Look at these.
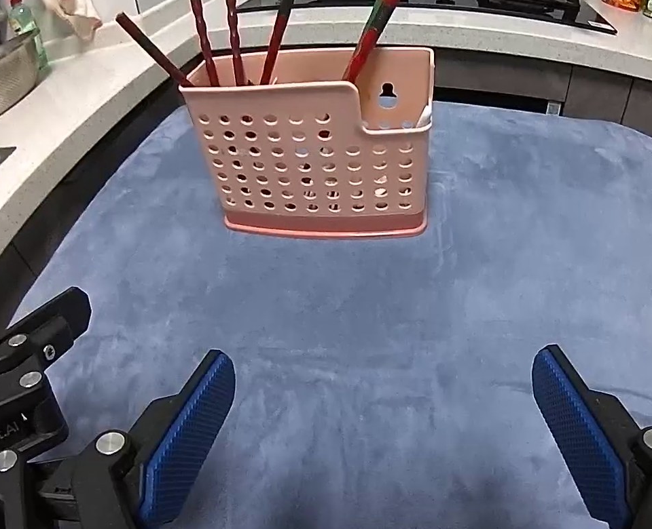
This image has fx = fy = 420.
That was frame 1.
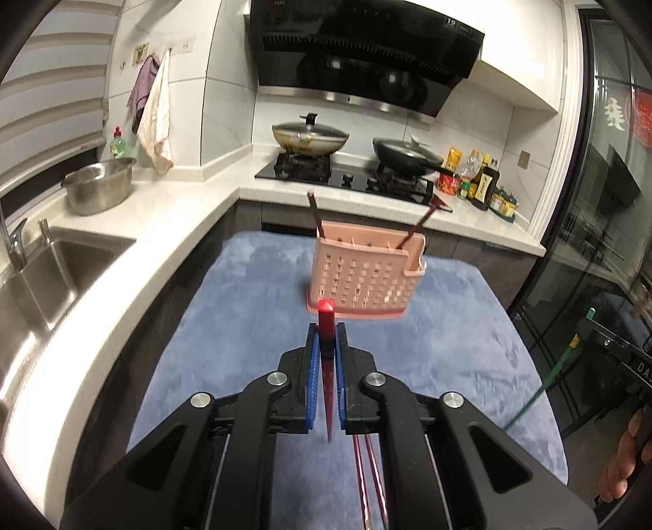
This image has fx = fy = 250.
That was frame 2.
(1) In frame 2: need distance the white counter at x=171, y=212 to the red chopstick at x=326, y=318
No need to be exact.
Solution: 591 mm
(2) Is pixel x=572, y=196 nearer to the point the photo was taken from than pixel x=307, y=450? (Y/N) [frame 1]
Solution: N
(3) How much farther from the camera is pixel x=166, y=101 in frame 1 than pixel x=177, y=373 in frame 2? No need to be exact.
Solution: 364 mm
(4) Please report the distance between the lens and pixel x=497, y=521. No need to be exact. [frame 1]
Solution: 199 mm
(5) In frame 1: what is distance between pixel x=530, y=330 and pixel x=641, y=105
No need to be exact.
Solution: 590 mm
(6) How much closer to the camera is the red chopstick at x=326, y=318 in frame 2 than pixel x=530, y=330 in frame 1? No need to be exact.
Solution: 171 mm
